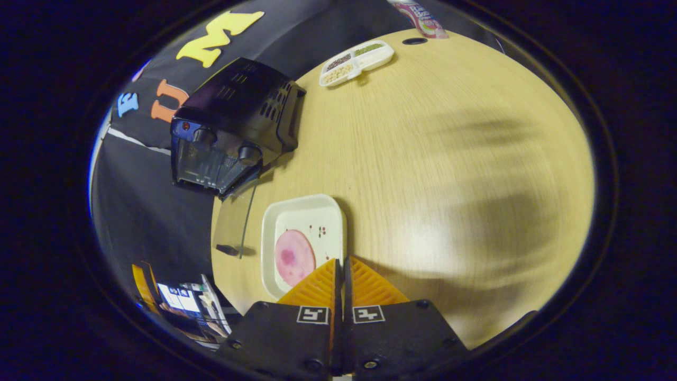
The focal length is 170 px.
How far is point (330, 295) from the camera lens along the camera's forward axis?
0.09m

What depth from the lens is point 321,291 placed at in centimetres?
9.2

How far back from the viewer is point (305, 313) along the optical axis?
60mm

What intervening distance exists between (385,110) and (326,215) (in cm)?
14.7

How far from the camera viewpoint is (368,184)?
15.7 centimetres

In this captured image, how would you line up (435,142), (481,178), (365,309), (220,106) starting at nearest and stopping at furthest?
(365,309)
(481,178)
(435,142)
(220,106)

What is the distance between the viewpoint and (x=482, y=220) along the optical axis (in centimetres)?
8.7

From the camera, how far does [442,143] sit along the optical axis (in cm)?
12.0

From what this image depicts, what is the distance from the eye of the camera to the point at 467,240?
0.299 feet

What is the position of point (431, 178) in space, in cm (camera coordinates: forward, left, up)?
(12.1, -7.2, 1.4)

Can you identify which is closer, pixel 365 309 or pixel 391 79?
pixel 365 309

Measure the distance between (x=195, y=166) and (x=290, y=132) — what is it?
0.35 meters

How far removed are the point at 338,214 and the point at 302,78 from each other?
49.4cm

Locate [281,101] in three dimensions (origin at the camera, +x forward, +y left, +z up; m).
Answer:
(0.252, 0.105, 0.189)

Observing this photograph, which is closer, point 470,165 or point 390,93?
point 470,165

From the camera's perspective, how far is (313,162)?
0.22 meters

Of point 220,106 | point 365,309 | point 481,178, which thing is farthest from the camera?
point 220,106

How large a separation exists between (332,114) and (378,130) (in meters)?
0.10

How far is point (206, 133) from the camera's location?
0.15 metres

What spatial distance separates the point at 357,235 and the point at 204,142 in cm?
22.1

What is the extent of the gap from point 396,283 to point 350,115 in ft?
0.71

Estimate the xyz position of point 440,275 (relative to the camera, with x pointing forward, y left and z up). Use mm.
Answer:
(96, -73, -67)

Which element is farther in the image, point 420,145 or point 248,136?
point 248,136
